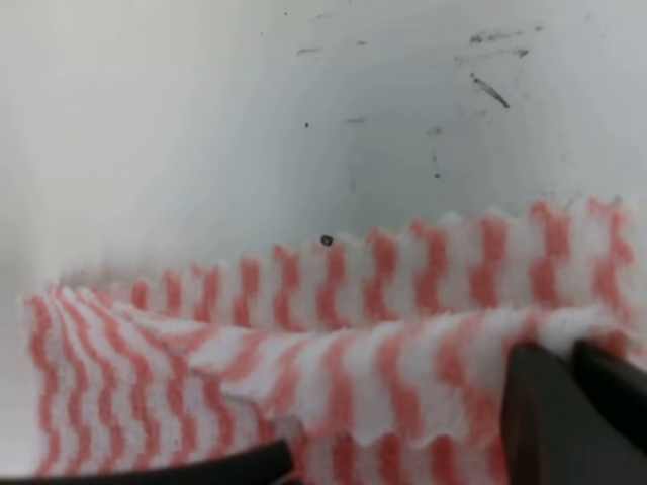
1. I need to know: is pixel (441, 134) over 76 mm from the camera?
Yes
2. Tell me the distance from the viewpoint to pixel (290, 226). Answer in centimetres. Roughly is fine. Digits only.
19
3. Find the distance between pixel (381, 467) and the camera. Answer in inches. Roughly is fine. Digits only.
6
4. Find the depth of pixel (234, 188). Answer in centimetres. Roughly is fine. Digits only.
20
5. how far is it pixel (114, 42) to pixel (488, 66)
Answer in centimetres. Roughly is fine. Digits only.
14
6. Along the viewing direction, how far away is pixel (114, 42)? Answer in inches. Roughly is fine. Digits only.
9
